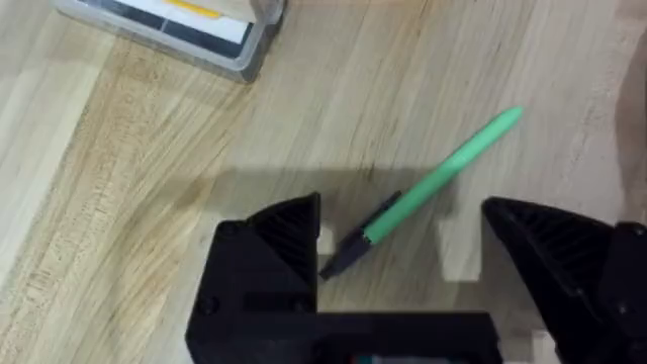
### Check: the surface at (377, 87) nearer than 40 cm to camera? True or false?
True

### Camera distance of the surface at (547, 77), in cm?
21.7 cm

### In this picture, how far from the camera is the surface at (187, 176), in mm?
217 mm

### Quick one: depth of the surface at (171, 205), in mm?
215 mm

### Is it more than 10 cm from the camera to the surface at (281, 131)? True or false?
True

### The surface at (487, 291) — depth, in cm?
20.2 cm

